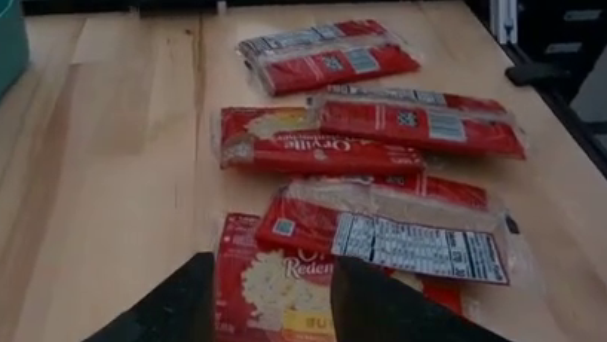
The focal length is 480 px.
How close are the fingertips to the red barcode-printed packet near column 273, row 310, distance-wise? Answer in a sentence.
Distance from the claw tips to the red barcode-printed packet near column 273, row 310 is estimated at 7.5 inches.
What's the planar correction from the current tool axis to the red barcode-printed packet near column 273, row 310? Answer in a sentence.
In the end effector's frame, pointing the fingers straight at the red barcode-printed packet near column 273, row 310 calls for a shift of 0.5 inches to the right and 4.4 inches down.
